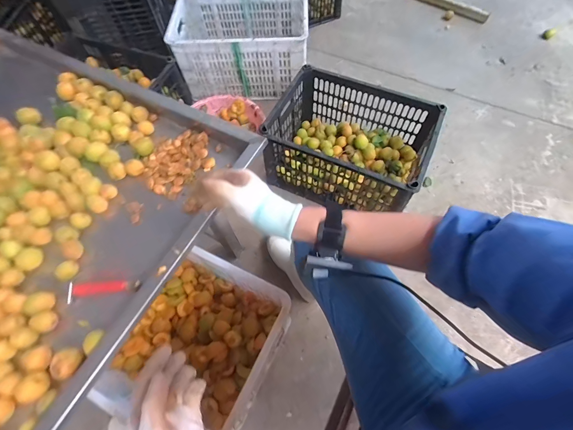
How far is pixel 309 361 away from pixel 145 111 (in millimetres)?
799

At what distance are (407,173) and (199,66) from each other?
0.889 m

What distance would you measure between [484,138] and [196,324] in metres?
1.236

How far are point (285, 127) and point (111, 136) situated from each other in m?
0.542

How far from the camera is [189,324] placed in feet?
2.488

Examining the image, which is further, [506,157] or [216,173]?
[506,157]

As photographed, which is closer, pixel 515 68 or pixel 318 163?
pixel 318 163

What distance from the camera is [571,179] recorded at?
102.8cm

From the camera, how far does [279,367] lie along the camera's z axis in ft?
2.648

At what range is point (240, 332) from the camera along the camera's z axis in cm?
73.2

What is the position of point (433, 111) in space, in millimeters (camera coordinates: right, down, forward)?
(457, -320, 896)

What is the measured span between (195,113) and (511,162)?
1.138 meters

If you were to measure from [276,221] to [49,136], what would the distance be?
1.975 ft

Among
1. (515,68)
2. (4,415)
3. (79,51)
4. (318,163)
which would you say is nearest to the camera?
(4,415)

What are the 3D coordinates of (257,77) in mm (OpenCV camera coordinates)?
(-117, -558, 1183)

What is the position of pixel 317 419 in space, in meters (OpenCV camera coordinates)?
(0.085, 0.559, 0.788)

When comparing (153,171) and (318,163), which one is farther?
(318,163)

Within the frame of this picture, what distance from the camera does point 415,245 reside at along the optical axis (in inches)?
13.75

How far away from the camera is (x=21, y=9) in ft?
3.974

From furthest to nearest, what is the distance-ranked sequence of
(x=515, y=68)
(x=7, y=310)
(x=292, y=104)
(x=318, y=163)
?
(x=515, y=68) → (x=292, y=104) → (x=318, y=163) → (x=7, y=310)

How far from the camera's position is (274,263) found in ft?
3.148

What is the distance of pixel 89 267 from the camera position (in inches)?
21.80

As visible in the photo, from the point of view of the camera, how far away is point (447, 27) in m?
1.389
